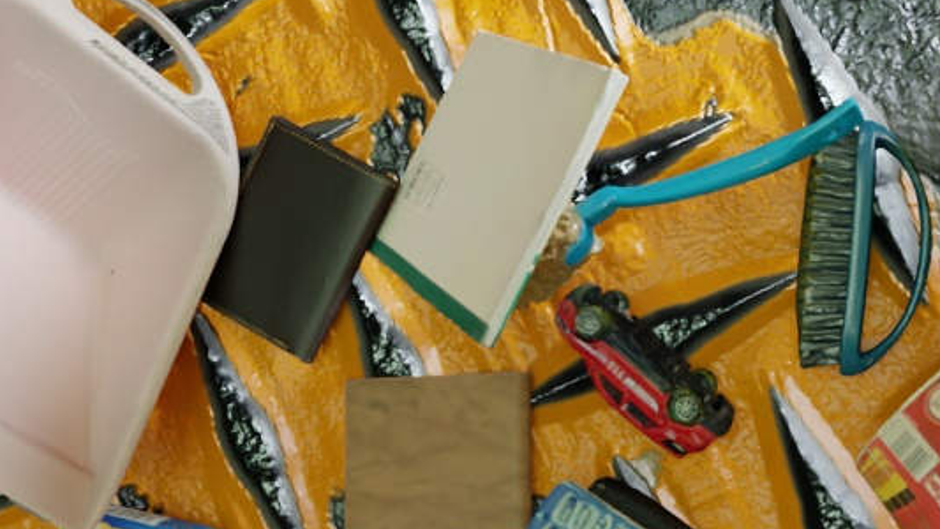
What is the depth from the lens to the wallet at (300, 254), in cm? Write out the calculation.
Edges: (336, 147), (246, 328)
Actual size across the line of sight ≈ 12.1 cm
Size in the image = √((336 − 246)² + (328 − 147)²) = 202 px
Focal length ≈ 1620 px
Distance from the camera = focal length × actual size ÷ size in the image = 1620 × 12.1 ÷ 202 = 97.0 cm
